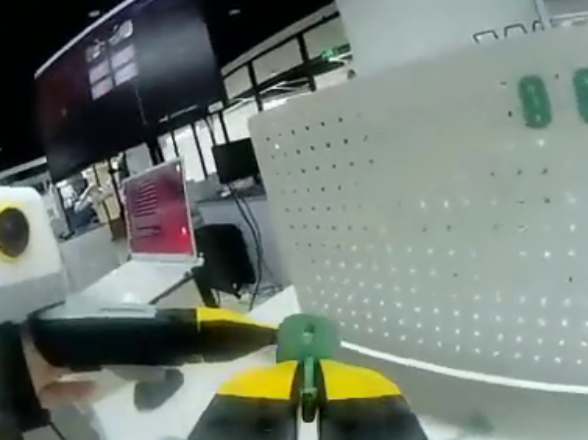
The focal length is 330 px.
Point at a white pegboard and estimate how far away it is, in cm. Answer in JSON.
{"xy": [566, 256], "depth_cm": 22.6}
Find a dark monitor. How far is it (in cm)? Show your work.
Location: (237, 163)
Edges: (231, 143), (240, 179)
Apparent size = sqrt((240 - 231)**2 + (179 - 143)**2) = 37 px
Real size ~ 35.3 cm
Depth = focal length * real size / apparent size = 330 * 35.3 / 37 = 314.8 cm
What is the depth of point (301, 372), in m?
0.103
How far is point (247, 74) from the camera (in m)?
4.682
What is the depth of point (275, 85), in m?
4.427
